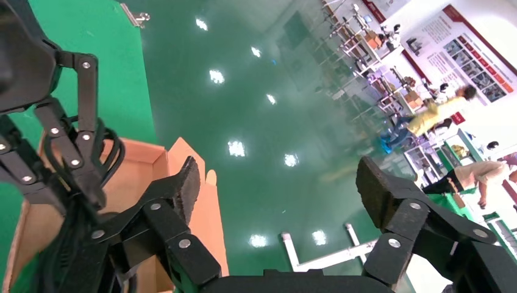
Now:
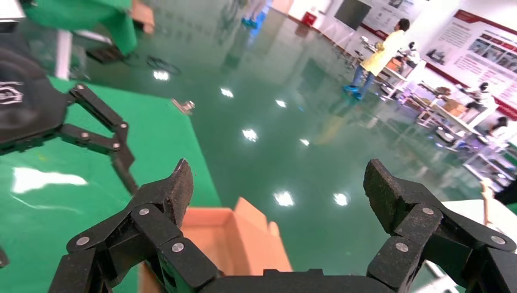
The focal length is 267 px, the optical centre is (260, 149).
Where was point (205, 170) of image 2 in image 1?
[146, 98]
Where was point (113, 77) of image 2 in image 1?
out of view
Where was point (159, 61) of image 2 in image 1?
out of view
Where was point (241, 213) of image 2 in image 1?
[175, 154]
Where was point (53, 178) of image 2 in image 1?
out of view
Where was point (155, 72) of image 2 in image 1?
out of view
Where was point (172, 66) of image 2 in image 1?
out of view
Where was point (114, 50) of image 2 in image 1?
out of view
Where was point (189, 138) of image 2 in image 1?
[135, 56]
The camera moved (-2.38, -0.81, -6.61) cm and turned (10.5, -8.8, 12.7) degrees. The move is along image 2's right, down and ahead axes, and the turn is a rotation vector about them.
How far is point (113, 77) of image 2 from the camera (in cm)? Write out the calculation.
Same point in image 1: out of view, so can't triangulate
Estimated depth ≈ 224.7 cm
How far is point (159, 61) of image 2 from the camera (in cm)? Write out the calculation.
Same point in image 1: out of view, so can't triangulate
Estimated depth ≈ 280.4 cm
